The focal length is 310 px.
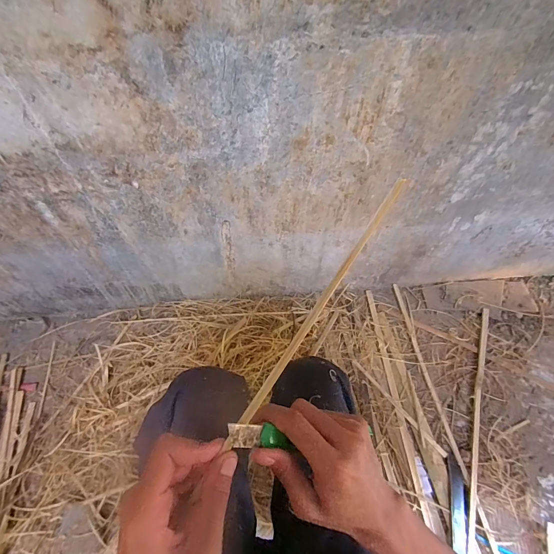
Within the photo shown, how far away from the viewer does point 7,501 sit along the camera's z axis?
76.2 centimetres

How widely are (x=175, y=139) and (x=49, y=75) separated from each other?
8.58 inches

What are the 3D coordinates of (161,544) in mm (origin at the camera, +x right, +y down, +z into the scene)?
(-78, 180, 208)

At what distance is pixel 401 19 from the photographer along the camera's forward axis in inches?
20.04

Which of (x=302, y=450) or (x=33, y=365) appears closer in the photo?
(x=302, y=450)

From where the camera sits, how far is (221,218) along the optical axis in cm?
81.5

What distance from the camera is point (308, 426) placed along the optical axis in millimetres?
256

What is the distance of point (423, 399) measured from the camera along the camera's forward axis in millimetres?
918

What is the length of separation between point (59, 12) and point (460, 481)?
4.127 ft

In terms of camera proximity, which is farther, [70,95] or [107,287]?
[107,287]

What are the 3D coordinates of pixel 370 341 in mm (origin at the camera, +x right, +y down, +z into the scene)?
(304, 209, 1002)

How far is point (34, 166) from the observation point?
0.66 meters

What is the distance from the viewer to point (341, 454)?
246mm

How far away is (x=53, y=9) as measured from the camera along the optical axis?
461 mm

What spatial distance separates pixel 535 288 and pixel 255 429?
132.5 cm

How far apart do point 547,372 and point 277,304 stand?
0.89 m

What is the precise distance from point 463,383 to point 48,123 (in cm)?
122.8

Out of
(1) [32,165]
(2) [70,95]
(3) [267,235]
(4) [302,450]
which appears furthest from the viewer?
(3) [267,235]

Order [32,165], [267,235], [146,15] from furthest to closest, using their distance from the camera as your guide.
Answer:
[267,235]
[32,165]
[146,15]

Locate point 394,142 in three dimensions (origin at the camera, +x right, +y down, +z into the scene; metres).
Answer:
(0.263, -0.300, 0.689)

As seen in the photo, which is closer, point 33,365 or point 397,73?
point 397,73

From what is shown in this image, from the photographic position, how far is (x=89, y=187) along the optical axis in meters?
0.70

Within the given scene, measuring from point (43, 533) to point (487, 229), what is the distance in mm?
1442
